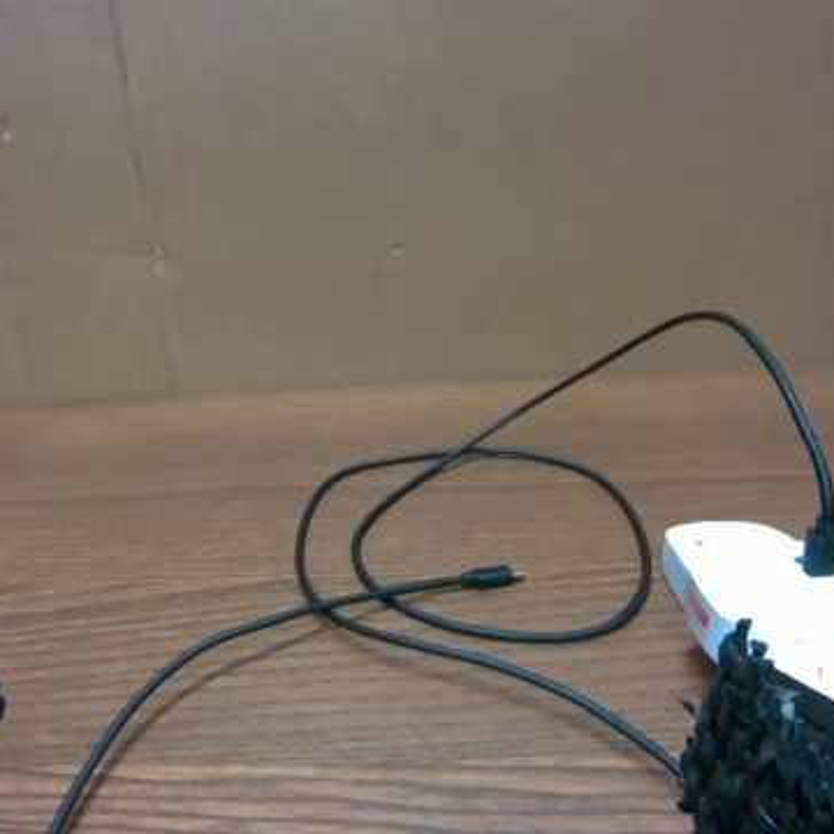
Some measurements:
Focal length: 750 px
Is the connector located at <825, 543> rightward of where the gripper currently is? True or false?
True
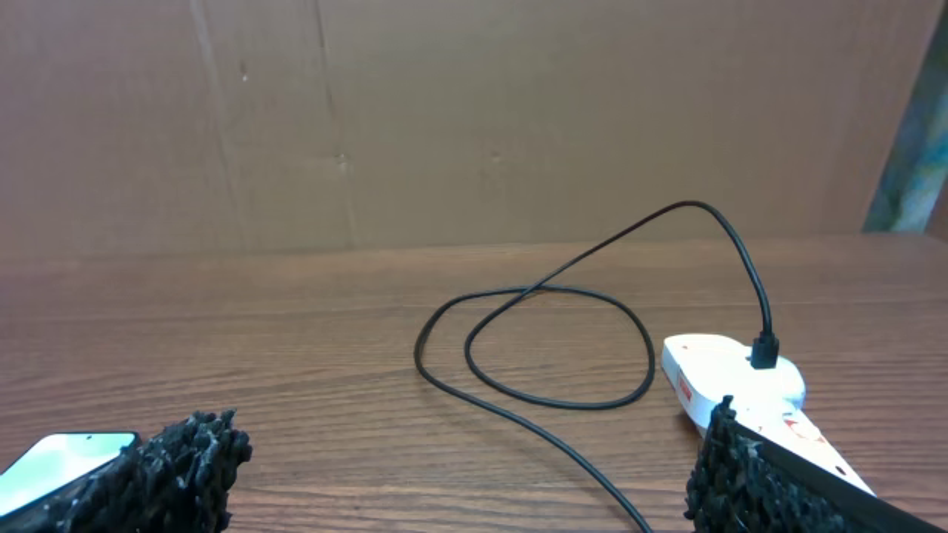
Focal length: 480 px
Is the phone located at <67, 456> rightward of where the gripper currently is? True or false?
False
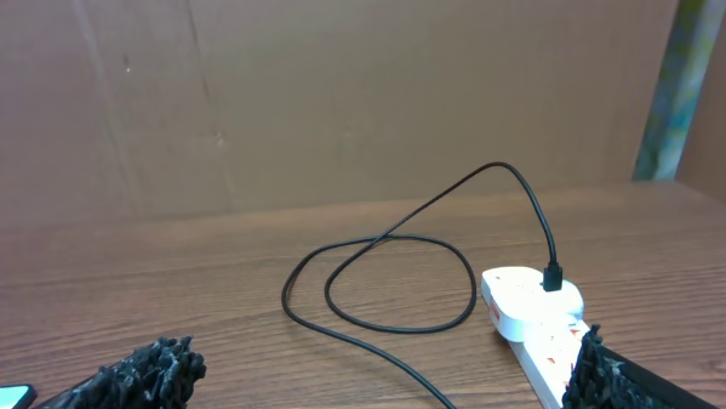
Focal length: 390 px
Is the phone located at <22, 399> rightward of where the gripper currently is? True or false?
False
